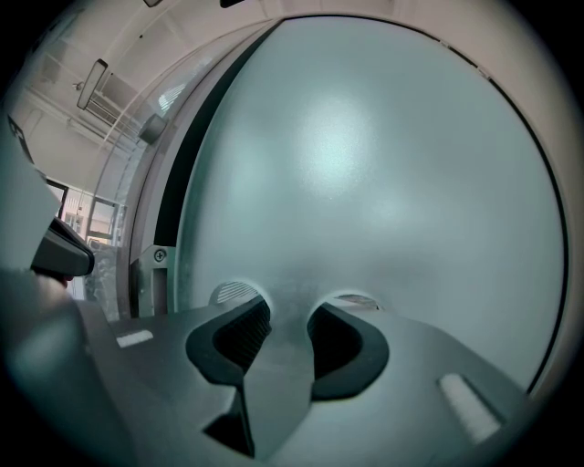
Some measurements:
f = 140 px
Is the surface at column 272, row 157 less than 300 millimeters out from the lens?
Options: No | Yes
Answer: Yes
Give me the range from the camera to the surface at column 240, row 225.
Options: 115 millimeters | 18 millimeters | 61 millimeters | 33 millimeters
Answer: 115 millimeters
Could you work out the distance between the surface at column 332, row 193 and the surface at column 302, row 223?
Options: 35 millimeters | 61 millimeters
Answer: 35 millimeters
